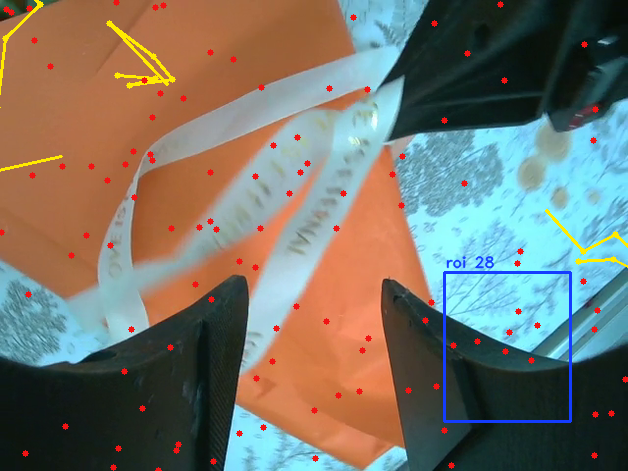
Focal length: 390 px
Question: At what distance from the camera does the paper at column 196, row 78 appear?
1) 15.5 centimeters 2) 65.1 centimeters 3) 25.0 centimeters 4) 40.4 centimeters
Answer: 3

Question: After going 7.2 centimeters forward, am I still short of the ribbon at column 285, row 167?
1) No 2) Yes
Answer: 1

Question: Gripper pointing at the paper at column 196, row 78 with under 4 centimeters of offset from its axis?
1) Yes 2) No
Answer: 2

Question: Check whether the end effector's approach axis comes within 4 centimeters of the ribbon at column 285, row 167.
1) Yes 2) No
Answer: 1

